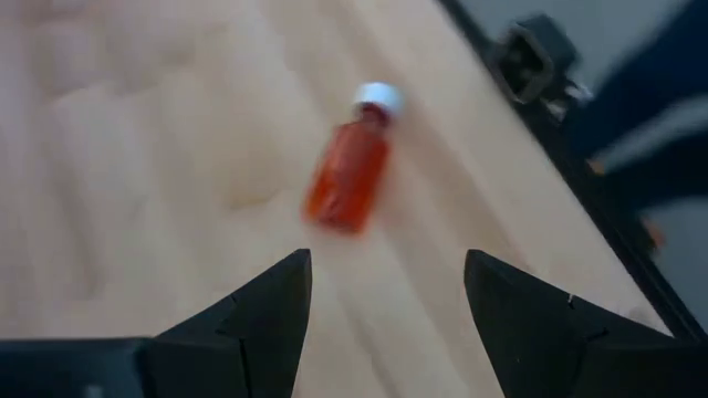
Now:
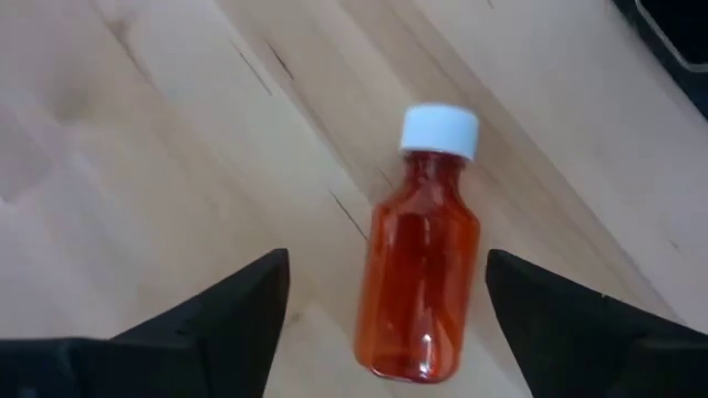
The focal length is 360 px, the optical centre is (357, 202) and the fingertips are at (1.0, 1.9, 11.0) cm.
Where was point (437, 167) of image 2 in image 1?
[374, 115]
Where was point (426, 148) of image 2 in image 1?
[371, 102]
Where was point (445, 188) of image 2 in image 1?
[377, 125]
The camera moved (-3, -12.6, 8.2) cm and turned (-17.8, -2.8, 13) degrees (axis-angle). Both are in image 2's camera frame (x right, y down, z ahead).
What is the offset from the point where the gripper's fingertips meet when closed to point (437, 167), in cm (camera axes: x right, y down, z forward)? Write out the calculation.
Match in image 1: (374, 115)
Lens distortion: small
Corrected for the turn = (374, 115) rotated by (17.8, 2.8, -13) degrees = (358, -21)
Disparity in y = -21 - 167 = -188 px
Pixels from centre = -21 - 202 = -223 px
Depth = (focal length · move down - pixels from centre · move ahead) / disparity = (360 · (-12.6) - (-223) · 8.2) / (-188) = (-4536 - (-1828.6)) / (-188) = -2707.4 / (-188) = 14.4 cm
Right of the camera = (x - centre x) · depth / focal length = (437 - 357) · 14.4 / 360 = 3.2 cm
Down from the camera = (y - centre y) · depth / focal length = (167 - 202) · 14.4 / 360 = -1.4 cm
From the fingertips = (right, down, depth) - fingertips = (3.2, -1.4, 14.4) - (1.0, 1.9, 11.0) = (2.2, -3.3, 3.4) cm
Between the fingers? no
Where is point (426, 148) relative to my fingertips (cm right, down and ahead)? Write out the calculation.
Match in image 1: (371, 102)
Lens distortion: small
Corrected for the turn = (371, 102) rotated by (17.8, 2.8, -13) degrees = (352, -37)
Disparity in y = -37 - 148 = -185 px
Pixels from centre = -37 - 202 = -239 px
Depth = (focal length · move down - pixels from centre · move ahead) / disparity = (360 · (-12.6) - (-239) · 8.2) / (-185) = (-4536 - (-1959.8)) / (-185) = -2576.2 / (-185) = 13.9 cm
Right of the camera = (x - centre x) · depth / focal length = (426 - 357) · 13.9 / 360 = 2.7 cm
Down from the camera = (y - centre y) · depth / focal length = (148 - 202) · 13.9 / 360 = -2.1 cm
From the fingertips = (right, down, depth) - fingertips = (2.7, -2.1, 13.9) - (1.0, 1.9, 11.0) = (1.7, -4.0, 2.9) cm
Between the fingers? no
